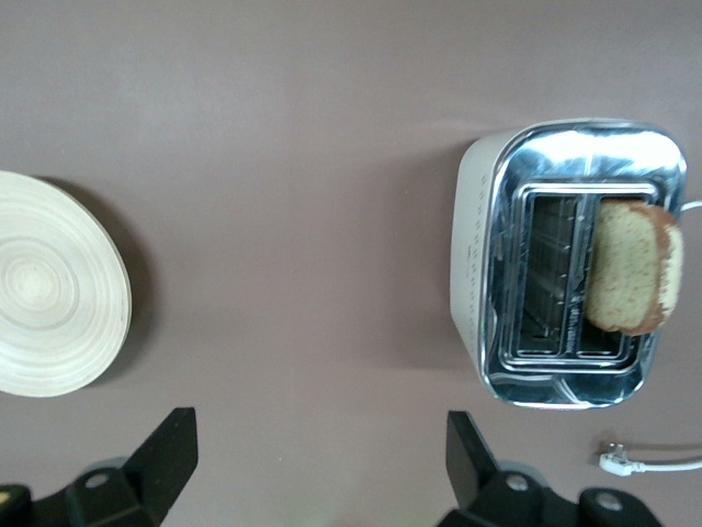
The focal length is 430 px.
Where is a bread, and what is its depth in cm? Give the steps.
Location: (631, 280)
Endpoints: (627, 334), (645, 203)
Size in the image = sqrt((645 - 627)^2 + (334 - 203)^2) = 132 px
True size ≈ 10.3 cm
Distance from the camera = focal length * true size / size in the image = 430 * 10.3 / 132 = 33.6 cm
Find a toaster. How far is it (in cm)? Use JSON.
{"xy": [507, 276], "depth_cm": 35.5}
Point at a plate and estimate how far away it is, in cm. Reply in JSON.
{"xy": [55, 298], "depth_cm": 54.5}
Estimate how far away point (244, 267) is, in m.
0.55
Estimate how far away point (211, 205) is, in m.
0.53
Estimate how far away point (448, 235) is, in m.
0.53
